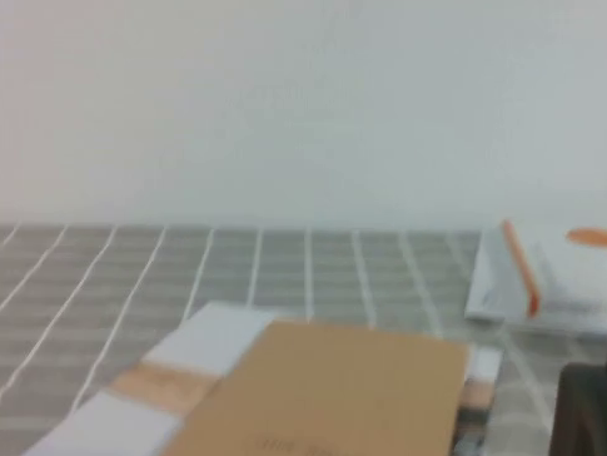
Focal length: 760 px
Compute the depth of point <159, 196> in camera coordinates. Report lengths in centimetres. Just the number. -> 78.2
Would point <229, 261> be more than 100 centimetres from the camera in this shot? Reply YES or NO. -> NO
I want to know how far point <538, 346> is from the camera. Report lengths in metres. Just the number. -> 0.531
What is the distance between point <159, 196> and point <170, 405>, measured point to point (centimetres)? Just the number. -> 35.7
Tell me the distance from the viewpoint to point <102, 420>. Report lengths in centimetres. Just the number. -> 44.8
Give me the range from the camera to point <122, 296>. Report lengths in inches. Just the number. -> 24.5
